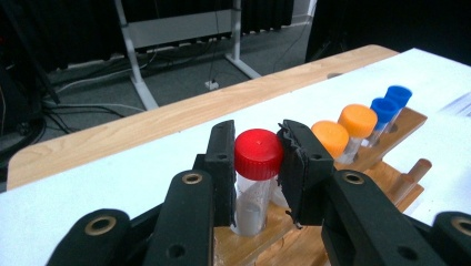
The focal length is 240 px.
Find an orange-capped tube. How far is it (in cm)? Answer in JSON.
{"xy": [331, 133], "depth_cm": 13.2}
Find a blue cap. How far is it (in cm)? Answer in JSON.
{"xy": [399, 93], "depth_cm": 17.8}
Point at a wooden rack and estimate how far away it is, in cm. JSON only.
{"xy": [283, 246], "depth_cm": 19.1}
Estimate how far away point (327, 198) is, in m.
0.075
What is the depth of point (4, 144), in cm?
111.9
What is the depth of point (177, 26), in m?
1.564
